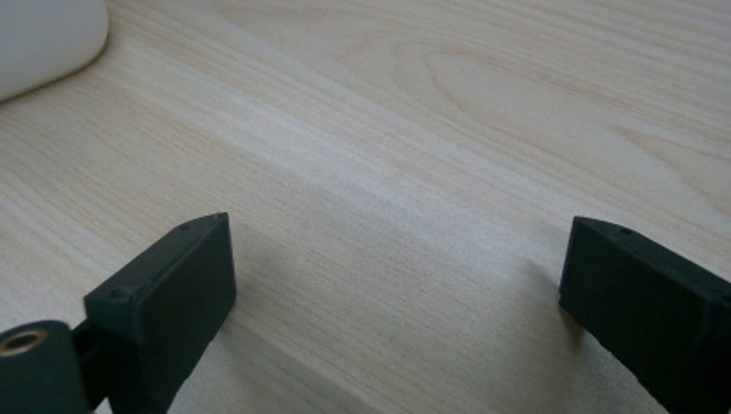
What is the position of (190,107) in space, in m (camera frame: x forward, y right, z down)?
(0.130, -0.061, -0.035)

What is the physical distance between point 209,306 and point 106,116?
0.094 m

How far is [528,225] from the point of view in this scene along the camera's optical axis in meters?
0.110

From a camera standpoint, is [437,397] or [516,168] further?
[516,168]

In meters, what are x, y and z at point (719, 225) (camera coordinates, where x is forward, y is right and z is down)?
(0.111, 0.105, 0.005)

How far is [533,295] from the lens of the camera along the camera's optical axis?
10.1 cm

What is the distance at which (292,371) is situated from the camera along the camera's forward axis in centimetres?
9.2

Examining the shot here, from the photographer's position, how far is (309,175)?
4.64 inches

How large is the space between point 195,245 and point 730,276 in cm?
13.8

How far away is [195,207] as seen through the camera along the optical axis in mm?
112

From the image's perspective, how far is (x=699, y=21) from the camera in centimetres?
15.3

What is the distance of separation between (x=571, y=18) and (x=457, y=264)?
0.401 ft

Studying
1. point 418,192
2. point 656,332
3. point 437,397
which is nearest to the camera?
point 656,332

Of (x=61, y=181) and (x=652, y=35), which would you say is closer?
(x=61, y=181)

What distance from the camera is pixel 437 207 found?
113mm

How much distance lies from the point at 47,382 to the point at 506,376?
0.293 ft

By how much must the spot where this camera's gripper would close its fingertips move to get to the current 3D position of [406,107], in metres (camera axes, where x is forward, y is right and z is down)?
(0.019, 0.006, -0.041)

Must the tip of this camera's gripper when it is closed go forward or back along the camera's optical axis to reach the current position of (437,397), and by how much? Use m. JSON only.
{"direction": "back", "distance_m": 0.023}

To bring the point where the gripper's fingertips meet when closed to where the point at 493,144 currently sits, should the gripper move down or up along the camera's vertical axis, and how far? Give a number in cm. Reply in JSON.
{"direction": "up", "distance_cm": 2.7}

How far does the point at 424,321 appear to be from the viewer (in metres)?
0.097

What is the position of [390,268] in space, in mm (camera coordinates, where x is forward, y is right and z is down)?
(104, 7, 17)

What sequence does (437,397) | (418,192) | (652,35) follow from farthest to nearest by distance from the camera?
(652,35), (418,192), (437,397)

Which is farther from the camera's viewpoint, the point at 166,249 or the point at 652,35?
the point at 652,35

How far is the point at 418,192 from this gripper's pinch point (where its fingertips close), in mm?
14

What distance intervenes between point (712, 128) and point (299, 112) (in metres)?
0.142

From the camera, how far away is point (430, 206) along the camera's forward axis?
113mm

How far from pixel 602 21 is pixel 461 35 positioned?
0.198 feet
